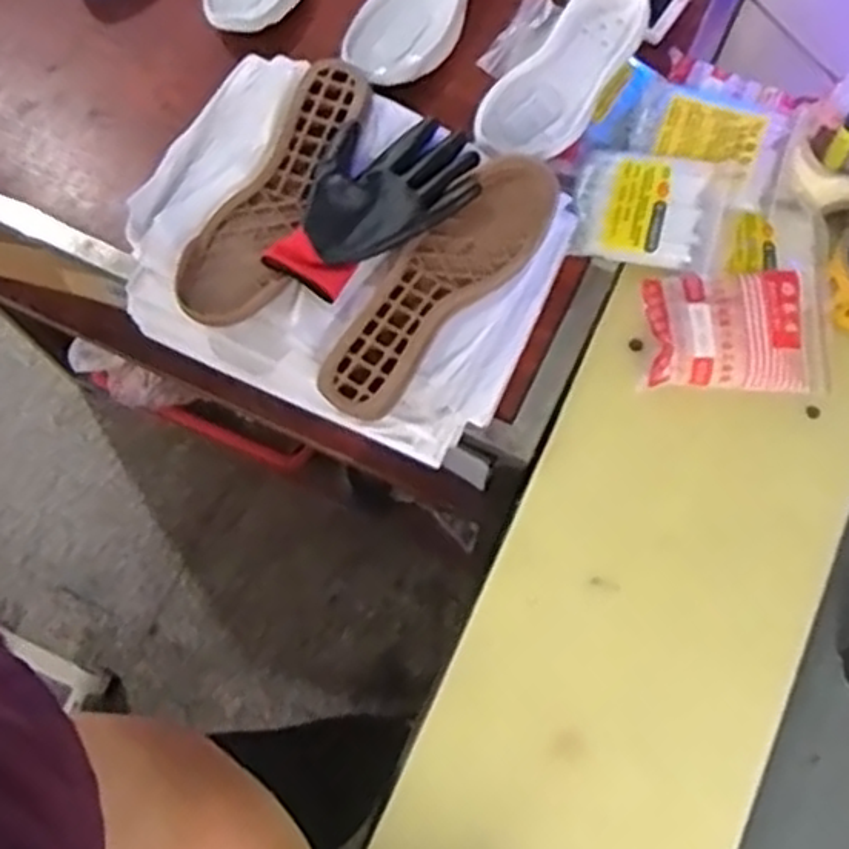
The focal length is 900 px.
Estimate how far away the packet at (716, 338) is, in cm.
82.3
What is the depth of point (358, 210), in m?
0.787
